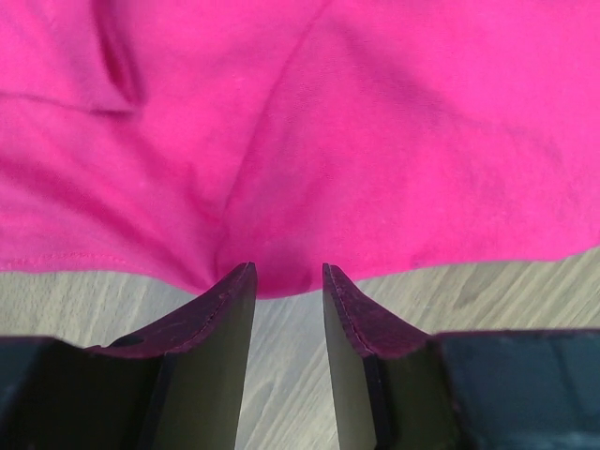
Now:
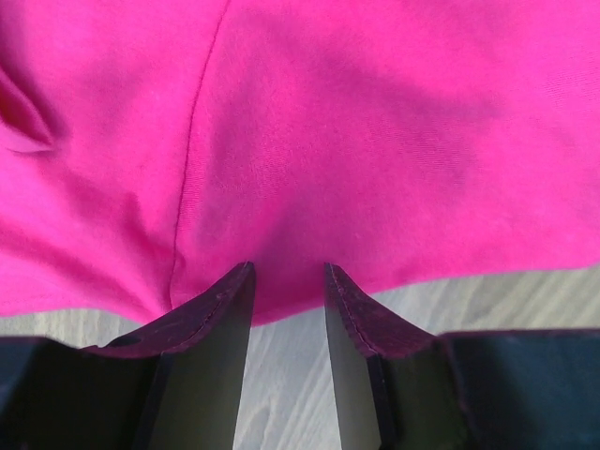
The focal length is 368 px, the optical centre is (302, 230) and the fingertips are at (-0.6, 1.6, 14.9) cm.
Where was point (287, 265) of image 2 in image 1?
[321, 243]
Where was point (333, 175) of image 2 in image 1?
[373, 167]
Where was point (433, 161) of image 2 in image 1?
[455, 164]
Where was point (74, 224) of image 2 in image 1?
[139, 183]
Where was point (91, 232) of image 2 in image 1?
[154, 192]
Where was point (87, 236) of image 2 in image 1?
[150, 196]
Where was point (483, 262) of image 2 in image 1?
[481, 252]
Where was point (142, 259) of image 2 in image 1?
[197, 224]
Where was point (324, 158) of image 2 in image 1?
[369, 152]
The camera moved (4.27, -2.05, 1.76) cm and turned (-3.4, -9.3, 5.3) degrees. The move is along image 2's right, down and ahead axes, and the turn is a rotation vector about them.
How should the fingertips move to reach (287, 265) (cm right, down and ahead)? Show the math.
Match in image 1: (321, 243)
Lens distortion: small
Corrected for the turn = (321, 243) rotated by (3.4, 9.3, -5.3) degrees = (382, 217)
Parallax in x = 382 − 287 = 95 px
Pixels from centre = 382 − 302 = 80 px
Depth = (focal length × move right − pixels from centre × move ahead) / parallax = (368 × 4.27 − 80 × 1.76) / 95 = (1571.36 − 140.8) / 95 = 1430.56 / 95 = 15.1 cm
Right of the camera = (x − centre x) × depth / focal length = (287 − 302) × 15.1 / 368 = -0.6 cm
Down from the camera = (y − centre y) × depth / focal length = (265 − 230) × 15.1 / 368 = 1.4 cm
Offset = (right, down, depth) − fingertips = (-0.6, 1.4, 15.1) − (-0.6, 1.6, 14.9) = (0.0, -0.2, 0.2) cm
Is that point where the fingertips would close? yes
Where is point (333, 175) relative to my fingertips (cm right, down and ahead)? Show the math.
Match in image 1: (373, 167)
Lens distortion: small
Corrected for the turn = (373, 167) rotated by (3.4, 9.3, -5.3) degrees = (431, 131)
Parallax in x = 431 − 333 = 98 px
Pixels from centre = 431 − 302 = 129 px
Depth = (focal length × move right − pixels from centre × move ahead) / parallax = (368 × 4.27 − 129 × 1.76) / 98 = (1571.36 − 227.04) / 98 = 1344.32 / 98 = 13.7 cm
Right of the camera = (x − centre x) × depth / focal length = (333 − 302) × 13.7 / 368 = 1.2 cm
Down from the camera = (y − centre y) × depth / focal length = (175 − 230) × 13.7 / 368 = -2.0 cm
Offset = (right, down, depth) − fingertips = (1.2, -2.0, 13.7) − (-0.6, 1.6, 14.9) = (1.8, -3.6, -1.2) cm
Is that point where the fingertips would close? no
